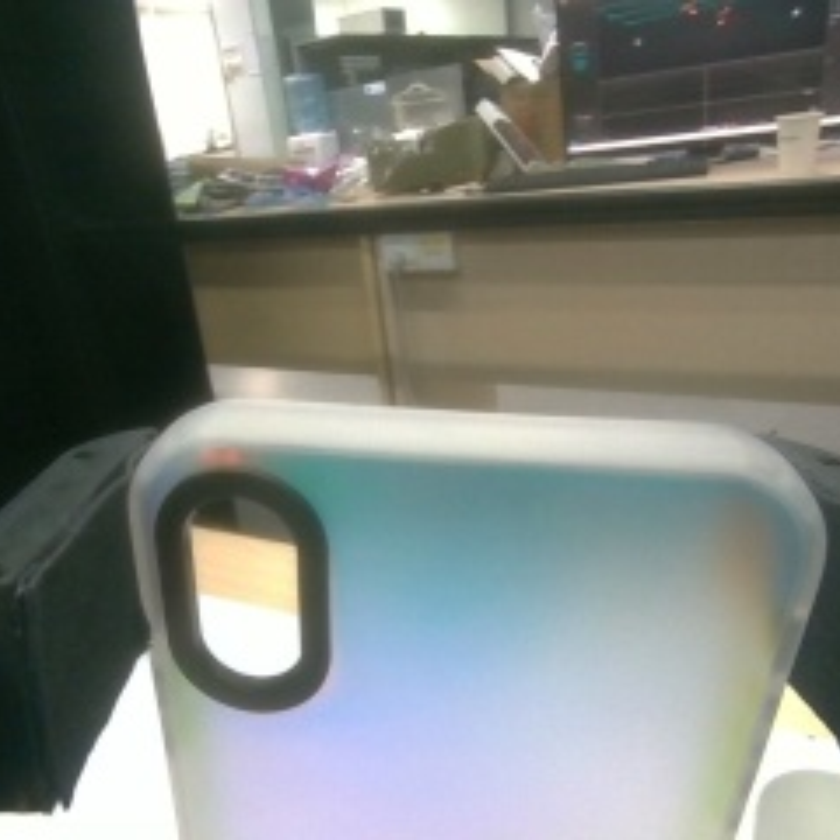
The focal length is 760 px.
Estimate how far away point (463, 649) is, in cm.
8.3
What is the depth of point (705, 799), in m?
0.087
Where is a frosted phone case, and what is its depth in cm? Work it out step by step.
Location: (558, 575)
Edge pixels: (152, 621), (803, 621)
Apparent size = 803 - 152 = 651 px
True size ~ 7.0 cm
Distance from the camera = focal length * true size / apparent size = 760 * 7.0 / 651 = 8.2 cm
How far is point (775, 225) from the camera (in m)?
1.347
